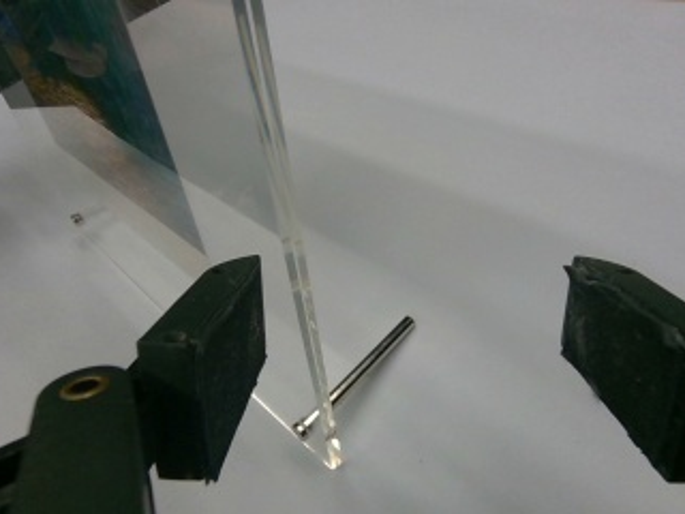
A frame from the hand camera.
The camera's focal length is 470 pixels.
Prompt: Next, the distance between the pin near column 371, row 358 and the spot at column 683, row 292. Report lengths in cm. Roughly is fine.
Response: 14

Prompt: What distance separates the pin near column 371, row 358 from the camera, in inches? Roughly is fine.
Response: 8

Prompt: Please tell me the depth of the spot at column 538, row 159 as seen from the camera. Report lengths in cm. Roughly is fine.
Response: 26

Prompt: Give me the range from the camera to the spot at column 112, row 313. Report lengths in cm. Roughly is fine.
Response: 26

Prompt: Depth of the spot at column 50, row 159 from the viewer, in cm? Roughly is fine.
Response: 40

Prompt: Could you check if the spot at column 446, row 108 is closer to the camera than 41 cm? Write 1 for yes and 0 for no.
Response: 1

